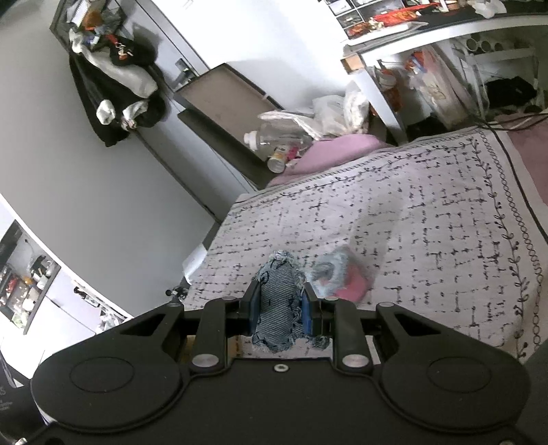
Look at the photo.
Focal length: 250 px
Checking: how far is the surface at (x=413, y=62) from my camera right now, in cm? about 60.8 centimeters
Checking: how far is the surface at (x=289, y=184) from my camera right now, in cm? about 66.9 centimeters
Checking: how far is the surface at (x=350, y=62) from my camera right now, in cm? about 43.0 centimeters
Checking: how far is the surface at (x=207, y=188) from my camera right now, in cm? about 163.6 centimeters
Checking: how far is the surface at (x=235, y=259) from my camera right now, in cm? about 59.4 centimeters
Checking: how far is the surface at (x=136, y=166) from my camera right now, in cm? about 140.3 centimeters
